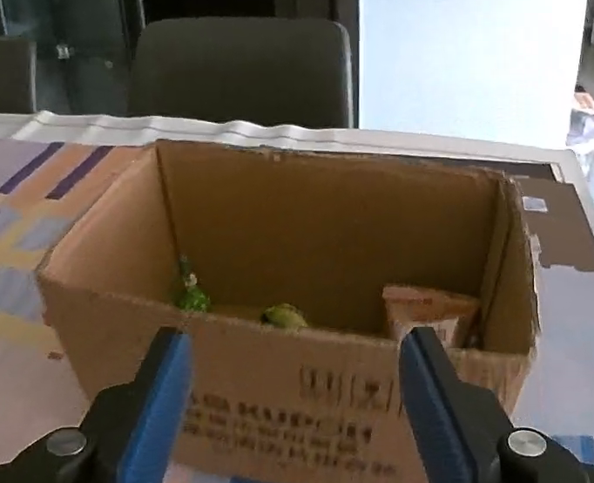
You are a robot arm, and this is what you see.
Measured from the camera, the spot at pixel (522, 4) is 118 centimetres away.
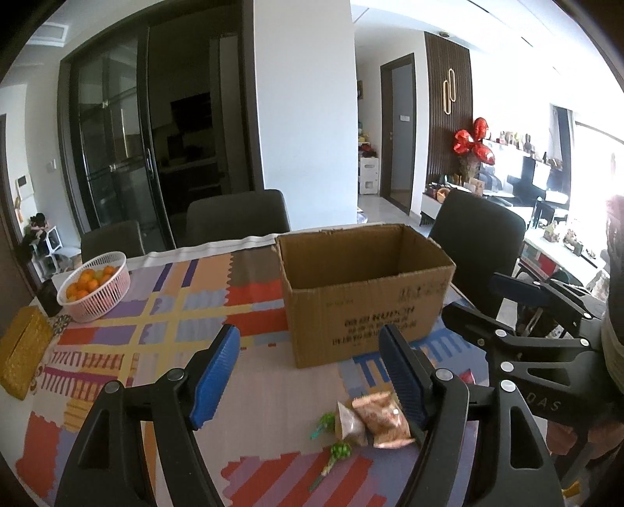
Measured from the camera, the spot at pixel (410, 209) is 276 centimetres away.
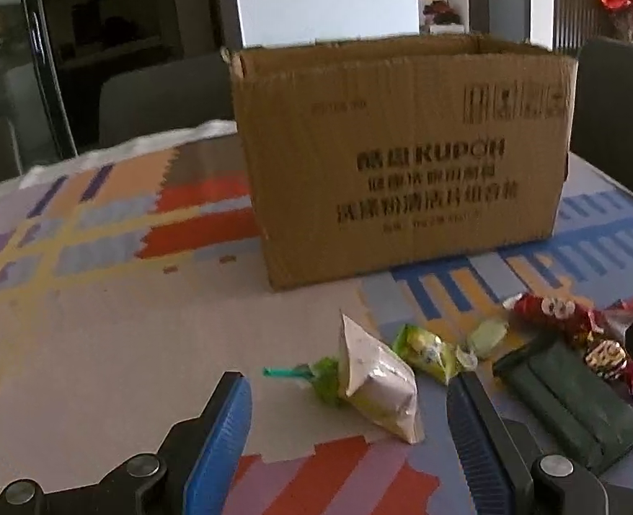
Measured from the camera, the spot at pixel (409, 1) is 131 centimetres away.
